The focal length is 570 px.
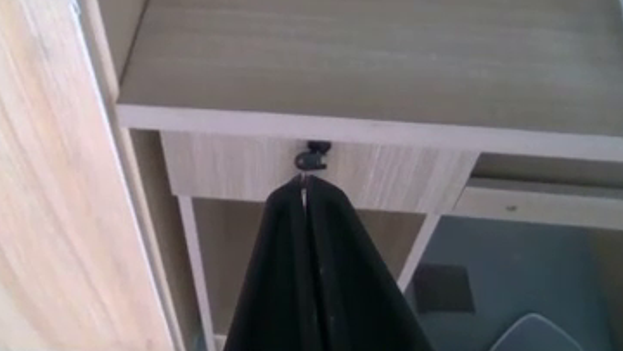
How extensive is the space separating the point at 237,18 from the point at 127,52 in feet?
0.353

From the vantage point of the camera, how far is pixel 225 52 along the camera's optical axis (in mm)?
491

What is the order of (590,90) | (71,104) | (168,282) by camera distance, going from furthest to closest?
(168,282) > (590,90) > (71,104)

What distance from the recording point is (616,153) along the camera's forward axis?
1.568 ft

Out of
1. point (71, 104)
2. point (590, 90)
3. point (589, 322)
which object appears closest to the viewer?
point (71, 104)

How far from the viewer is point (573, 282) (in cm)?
118.3

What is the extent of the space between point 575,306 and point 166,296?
2.707 feet

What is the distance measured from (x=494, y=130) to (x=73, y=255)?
46.4 centimetres

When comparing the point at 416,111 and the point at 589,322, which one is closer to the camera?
the point at 416,111

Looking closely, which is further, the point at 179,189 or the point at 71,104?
the point at 179,189

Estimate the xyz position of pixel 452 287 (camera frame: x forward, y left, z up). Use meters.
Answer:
(1.154, -0.277, -0.228)

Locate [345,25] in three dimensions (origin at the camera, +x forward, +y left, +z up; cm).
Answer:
(52.8, -2.8, 13.4)

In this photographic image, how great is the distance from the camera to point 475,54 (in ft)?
1.697

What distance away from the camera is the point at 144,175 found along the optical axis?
1.787 feet

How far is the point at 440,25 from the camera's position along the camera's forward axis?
53.8 cm

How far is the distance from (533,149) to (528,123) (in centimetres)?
2.2

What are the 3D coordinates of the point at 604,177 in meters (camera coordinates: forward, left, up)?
(0.555, -0.268, -0.003)

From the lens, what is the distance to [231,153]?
0.506 metres

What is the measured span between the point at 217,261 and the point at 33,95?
18.80 inches

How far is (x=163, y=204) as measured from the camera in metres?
0.622

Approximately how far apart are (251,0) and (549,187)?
1.077ft

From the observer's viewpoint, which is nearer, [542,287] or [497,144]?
[497,144]

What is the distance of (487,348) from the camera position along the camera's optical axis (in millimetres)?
1079
